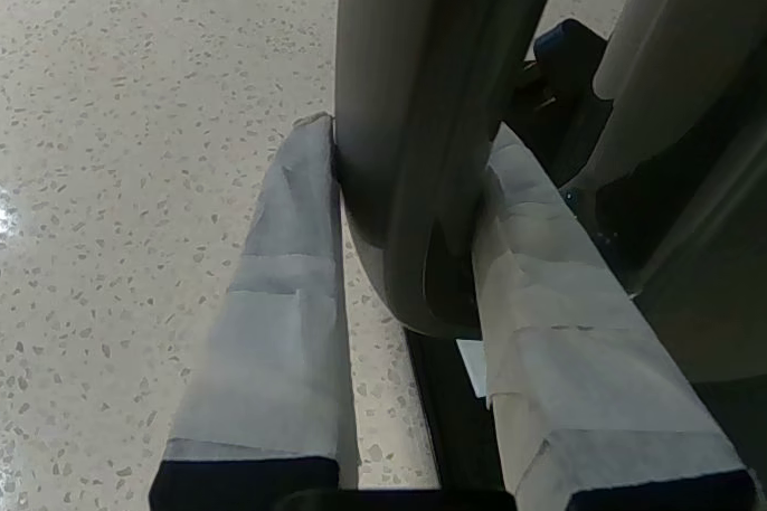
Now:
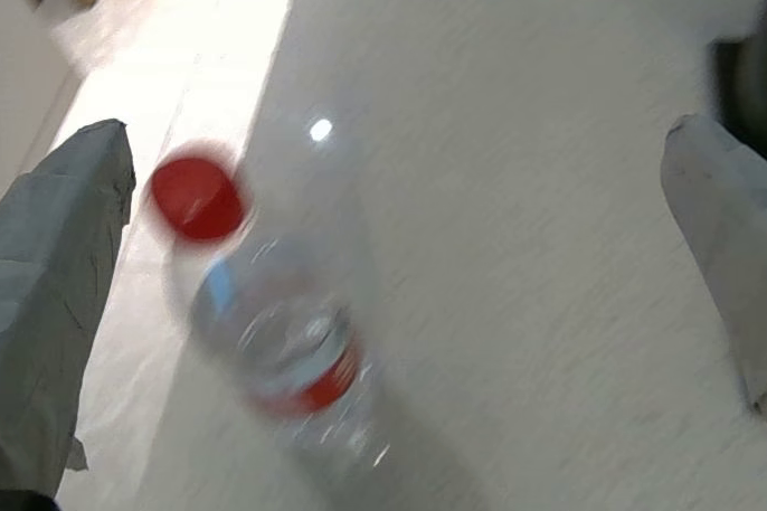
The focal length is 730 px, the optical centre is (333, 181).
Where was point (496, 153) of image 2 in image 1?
[26, 332]
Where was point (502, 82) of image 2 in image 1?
[36, 191]
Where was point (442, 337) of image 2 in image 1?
out of view
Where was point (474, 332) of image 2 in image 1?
out of view
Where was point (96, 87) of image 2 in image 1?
out of view
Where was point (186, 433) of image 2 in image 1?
out of view
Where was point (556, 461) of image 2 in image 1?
out of view
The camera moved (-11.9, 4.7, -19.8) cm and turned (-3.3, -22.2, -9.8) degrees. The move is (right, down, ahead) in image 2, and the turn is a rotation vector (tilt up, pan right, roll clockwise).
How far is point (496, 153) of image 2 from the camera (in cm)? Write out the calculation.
In image 1: (26, 332)
Lens distortion: small
With the camera's turn undone = (26, 332) rotated by (3.3, 22.2, 9.8) degrees = (310, 251)
Shift in x = 310 − 496 = -186 px
Pixels from centre = 310 − 333 = -23 px
Depth = (focal length × move right − pixels from centre × move ahead) ÷ shift = (730 × (-11.9) − (-23) × (-19.8)) ÷ (-186) = (-8687 − 455.4) ÷ (-186) = -9142.4 ÷ (-186) = 49.2 cm
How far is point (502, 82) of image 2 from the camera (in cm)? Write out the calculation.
In image 1: (36, 191)
Lens distortion: small
With the camera's turn undone = (36, 191) rotated by (3.3, 22.2, 9.8) degrees = (338, 126)
Shift in x = 338 − 502 = -164 px
Pixels from centre = 338 − 333 = 5 px
Depth = (focal length × move right − pixels from centre × move ahead) ÷ shift = (730 × (-11.9) − 5 × (-19.8)) ÷ (-164) = (-8687 − (-99)) ÷ (-164) = -8588 ÷ (-164) = 52.4 cm
